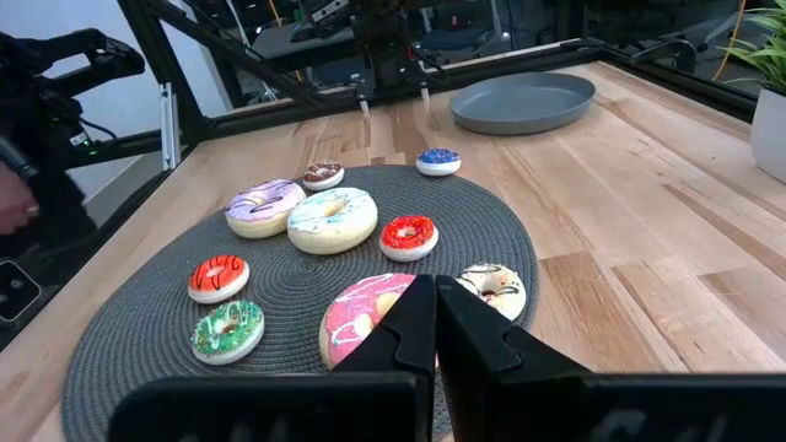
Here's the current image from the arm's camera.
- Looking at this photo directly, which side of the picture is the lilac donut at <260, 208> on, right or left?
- left
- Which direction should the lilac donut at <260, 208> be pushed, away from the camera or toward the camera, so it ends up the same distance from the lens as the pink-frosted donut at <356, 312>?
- toward the camera
